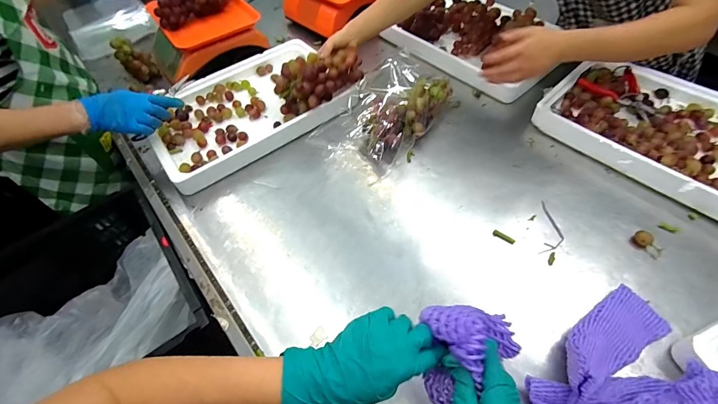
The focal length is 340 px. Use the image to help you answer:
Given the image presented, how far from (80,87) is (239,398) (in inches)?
32.91

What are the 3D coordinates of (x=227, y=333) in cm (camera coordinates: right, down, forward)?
(-21.2, 21.2, 55.4)

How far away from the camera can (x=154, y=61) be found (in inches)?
40.81

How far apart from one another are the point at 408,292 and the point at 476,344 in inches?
11.51

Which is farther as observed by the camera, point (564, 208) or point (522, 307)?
point (564, 208)

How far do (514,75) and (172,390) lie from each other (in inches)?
28.95

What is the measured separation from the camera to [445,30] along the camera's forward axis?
3.514 ft

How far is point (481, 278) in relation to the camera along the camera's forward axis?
60.8 cm

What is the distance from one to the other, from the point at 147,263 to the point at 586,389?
0.839 metres

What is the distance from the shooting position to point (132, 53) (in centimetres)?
102.9

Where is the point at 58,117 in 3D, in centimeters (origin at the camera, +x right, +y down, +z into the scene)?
(-57.6, -16.3, 66.0)

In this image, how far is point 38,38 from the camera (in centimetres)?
66.9

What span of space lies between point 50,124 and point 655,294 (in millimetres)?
1130

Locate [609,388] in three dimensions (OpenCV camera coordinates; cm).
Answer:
(34.8, 25.9, 47.7)

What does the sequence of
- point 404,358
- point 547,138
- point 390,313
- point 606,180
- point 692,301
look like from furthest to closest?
1. point 547,138
2. point 606,180
3. point 692,301
4. point 390,313
5. point 404,358

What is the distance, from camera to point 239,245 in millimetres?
673

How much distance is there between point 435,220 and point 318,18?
79.4cm

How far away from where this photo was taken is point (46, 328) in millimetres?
741

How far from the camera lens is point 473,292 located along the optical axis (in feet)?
1.954

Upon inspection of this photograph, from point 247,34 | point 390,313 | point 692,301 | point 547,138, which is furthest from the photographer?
point 247,34

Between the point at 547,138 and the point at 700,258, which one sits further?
the point at 547,138

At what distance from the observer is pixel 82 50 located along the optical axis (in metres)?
1.209

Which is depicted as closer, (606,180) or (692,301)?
(692,301)
